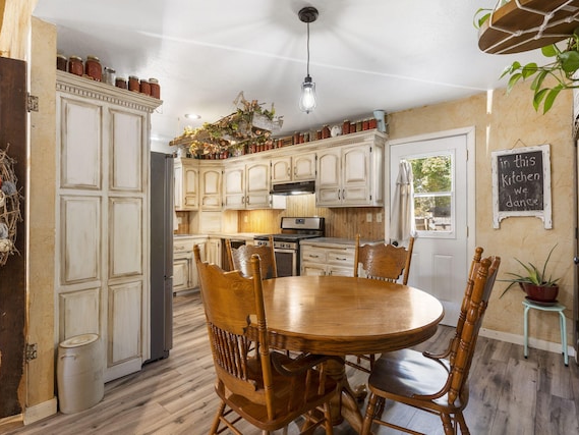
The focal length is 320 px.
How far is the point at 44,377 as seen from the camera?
79.1 inches

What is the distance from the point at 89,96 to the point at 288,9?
1.53 metres

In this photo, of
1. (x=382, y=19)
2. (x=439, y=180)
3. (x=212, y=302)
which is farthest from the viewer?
(x=439, y=180)

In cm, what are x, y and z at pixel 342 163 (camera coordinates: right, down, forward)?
(68, -70, 406)

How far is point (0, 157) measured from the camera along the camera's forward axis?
1686 millimetres

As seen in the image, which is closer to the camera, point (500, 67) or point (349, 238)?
point (500, 67)

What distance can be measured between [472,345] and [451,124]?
2888 millimetres

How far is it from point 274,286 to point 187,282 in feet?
10.6

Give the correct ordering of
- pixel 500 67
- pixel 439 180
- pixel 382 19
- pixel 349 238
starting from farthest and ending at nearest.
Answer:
pixel 349 238, pixel 439 180, pixel 500 67, pixel 382 19

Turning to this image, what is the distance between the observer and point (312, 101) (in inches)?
82.9

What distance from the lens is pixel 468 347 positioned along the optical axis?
1.25 meters

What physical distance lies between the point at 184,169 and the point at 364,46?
3772 millimetres

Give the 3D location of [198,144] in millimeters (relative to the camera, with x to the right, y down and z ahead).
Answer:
(-929, -753, 3248)

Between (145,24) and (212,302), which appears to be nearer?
(212,302)

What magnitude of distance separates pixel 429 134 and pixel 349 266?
1.77 metres

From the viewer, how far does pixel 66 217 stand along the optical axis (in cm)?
217

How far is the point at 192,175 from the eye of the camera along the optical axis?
542 cm

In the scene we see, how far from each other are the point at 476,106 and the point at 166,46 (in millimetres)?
3065

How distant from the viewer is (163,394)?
221 cm

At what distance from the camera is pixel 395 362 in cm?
169

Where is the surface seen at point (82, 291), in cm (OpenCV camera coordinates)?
(-146, 53, 224)

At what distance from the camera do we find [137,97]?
253cm

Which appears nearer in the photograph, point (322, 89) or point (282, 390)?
point (282, 390)
